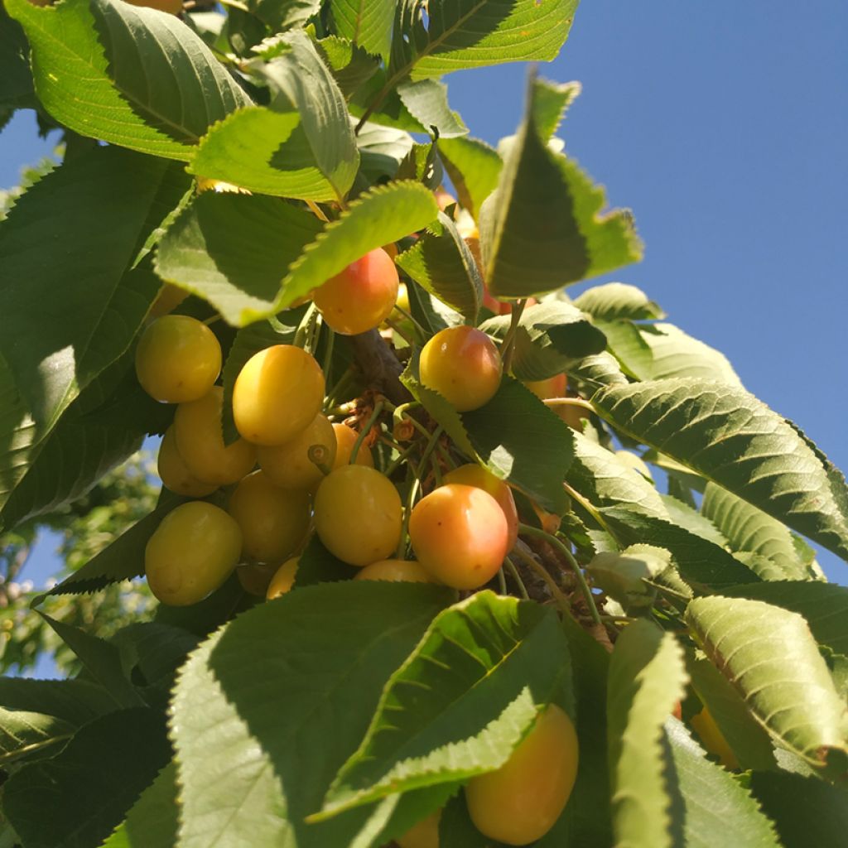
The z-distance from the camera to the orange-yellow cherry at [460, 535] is 23.1 centimetres.
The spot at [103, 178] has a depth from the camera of 26.0 centimetres.
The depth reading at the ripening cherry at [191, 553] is 25.7 centimetres.
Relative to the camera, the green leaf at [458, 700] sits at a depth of 20.9 centimetres.
